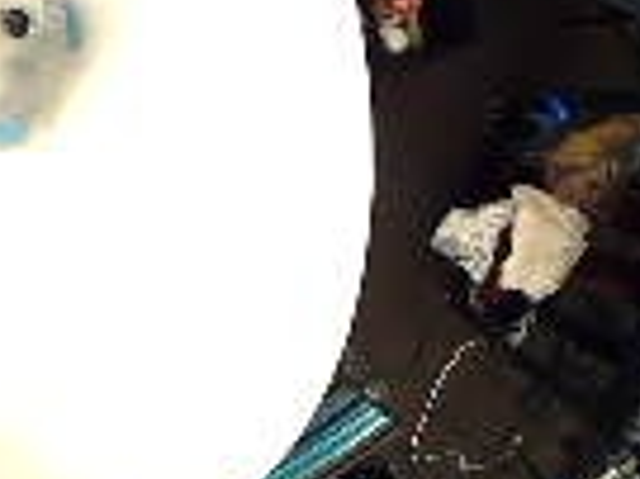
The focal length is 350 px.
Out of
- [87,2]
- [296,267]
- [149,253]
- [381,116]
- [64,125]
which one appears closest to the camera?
[87,2]

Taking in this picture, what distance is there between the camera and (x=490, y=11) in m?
1.005

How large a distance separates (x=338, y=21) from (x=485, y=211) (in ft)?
3.086

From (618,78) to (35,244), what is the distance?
2.248m

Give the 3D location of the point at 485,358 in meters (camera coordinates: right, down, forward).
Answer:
(0.808, 0.649, 1.763)

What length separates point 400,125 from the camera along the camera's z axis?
1.061 meters

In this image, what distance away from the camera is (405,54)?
94.5cm

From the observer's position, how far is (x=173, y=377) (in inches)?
11.00

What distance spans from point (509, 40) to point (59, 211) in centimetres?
142.0

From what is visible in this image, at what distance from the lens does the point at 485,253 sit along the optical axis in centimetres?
107.2

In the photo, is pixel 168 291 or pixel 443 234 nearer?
pixel 168 291

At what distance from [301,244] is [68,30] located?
20.1 centimetres

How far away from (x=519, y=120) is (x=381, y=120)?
49.7cm

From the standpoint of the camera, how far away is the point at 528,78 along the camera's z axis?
1.160m

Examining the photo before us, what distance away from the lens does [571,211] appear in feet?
3.436

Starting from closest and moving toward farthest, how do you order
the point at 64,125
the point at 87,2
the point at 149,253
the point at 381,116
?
the point at 87,2
the point at 64,125
the point at 149,253
the point at 381,116

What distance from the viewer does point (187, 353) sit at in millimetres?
274

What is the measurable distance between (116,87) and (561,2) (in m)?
1.726

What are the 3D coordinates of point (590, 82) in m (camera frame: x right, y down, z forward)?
(1.292, -0.630, 1.298)

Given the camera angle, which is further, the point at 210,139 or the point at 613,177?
the point at 613,177

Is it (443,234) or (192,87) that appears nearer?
(192,87)

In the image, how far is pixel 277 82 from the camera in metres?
0.212

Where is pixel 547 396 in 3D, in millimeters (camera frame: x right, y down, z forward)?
(1365, 1105, 2039)
